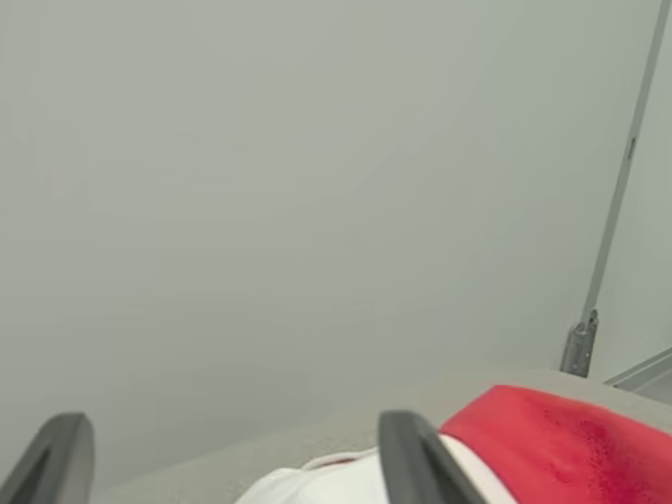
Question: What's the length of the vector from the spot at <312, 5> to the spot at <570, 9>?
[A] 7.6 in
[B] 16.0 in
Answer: B

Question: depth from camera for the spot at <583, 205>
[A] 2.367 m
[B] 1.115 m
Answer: B

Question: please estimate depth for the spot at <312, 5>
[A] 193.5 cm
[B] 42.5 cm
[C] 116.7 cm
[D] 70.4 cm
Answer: D

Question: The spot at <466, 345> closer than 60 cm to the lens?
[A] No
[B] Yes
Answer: A

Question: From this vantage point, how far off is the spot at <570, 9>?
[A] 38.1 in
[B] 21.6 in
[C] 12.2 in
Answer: A

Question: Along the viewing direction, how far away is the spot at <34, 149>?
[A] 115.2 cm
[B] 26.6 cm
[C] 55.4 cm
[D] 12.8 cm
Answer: C

